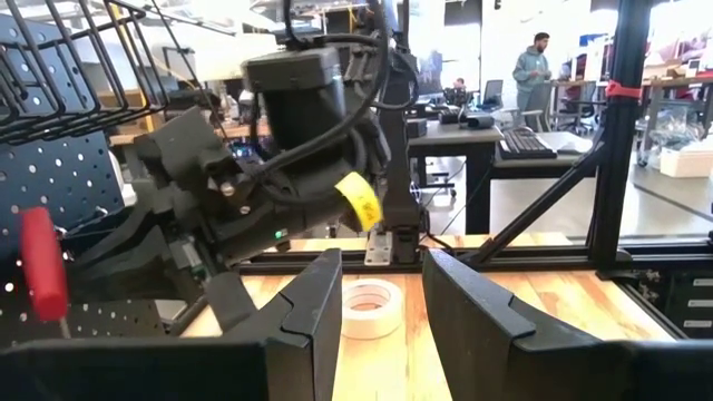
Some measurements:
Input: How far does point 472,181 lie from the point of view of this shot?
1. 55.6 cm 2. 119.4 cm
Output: 2
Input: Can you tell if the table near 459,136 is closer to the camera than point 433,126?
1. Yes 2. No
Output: 1
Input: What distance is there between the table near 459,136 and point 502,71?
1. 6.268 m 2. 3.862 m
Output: 2
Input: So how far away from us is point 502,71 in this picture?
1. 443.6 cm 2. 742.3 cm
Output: 1
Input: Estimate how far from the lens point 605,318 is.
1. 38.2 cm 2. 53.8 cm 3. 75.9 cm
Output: 2
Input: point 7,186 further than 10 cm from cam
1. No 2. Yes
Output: 2
